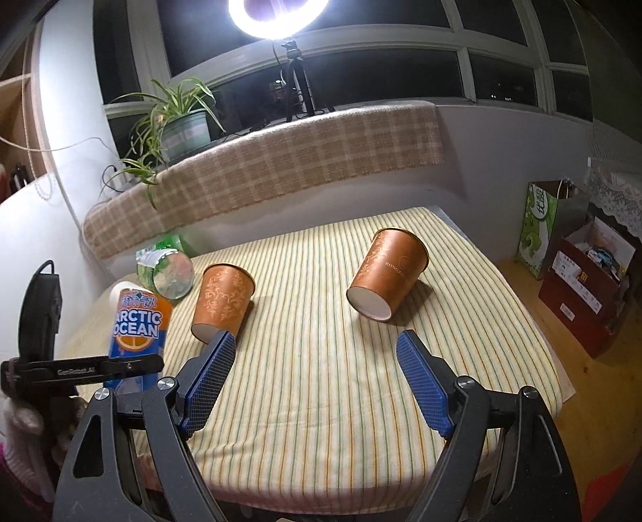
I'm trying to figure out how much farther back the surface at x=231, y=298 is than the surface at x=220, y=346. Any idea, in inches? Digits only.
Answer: 6.6
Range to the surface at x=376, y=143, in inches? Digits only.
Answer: 16.2
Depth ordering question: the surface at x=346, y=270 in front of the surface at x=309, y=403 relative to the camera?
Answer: Nope
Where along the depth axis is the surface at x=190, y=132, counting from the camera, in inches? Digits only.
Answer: 19.3
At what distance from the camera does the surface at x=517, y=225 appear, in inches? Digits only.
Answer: 20.4
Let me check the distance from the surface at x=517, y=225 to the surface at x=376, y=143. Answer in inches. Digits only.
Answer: 18.9
